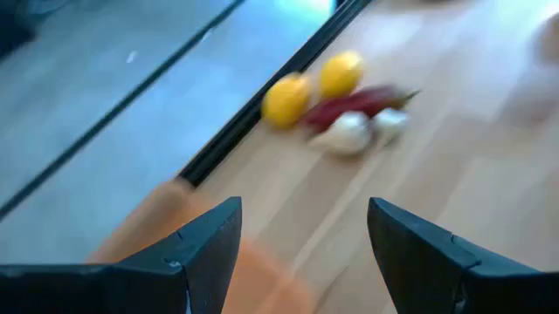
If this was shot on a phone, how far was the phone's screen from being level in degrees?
29°

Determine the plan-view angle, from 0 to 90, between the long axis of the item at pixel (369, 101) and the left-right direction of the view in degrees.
15°

